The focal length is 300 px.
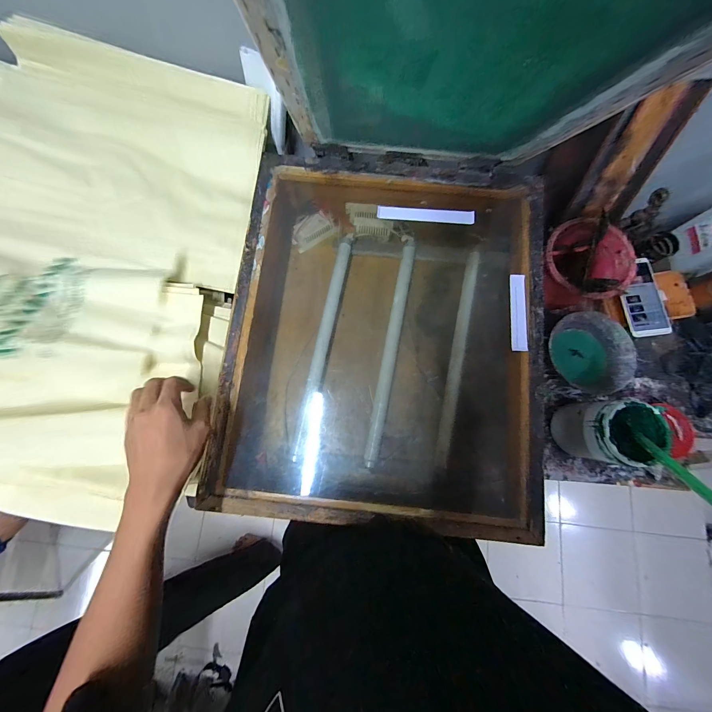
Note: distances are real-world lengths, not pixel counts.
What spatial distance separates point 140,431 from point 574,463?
0.71m

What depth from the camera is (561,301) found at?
537 millimetres

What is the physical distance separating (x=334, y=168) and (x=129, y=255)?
37.1cm

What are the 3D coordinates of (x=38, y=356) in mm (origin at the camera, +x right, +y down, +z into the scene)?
(-432, 0, 410)

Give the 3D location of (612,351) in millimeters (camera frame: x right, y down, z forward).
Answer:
(491, -8, 575)

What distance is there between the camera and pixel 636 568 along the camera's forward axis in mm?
1232

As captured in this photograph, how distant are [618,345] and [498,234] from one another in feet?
1.02

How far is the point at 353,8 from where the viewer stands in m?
0.21

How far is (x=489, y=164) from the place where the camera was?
0.52m

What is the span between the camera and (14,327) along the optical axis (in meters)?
0.40

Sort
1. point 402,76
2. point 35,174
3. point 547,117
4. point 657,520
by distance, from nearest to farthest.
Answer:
point 402,76 → point 547,117 → point 35,174 → point 657,520

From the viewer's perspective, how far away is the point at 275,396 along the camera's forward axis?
591mm

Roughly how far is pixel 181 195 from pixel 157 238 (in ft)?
0.30

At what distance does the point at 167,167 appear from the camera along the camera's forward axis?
52.6 centimetres

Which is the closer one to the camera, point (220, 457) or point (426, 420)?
point (220, 457)

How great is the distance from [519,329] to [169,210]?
618 millimetres

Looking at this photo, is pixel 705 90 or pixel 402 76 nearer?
pixel 402 76

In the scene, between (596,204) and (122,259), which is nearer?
(122,259)

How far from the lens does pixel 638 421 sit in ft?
1.52

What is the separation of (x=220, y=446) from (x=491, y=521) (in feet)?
1.34

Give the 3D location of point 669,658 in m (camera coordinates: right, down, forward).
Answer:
(1.105, 1.065, 1.058)

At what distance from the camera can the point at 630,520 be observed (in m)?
1.23

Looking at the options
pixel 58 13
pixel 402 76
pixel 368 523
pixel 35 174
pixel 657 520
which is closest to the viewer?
pixel 402 76
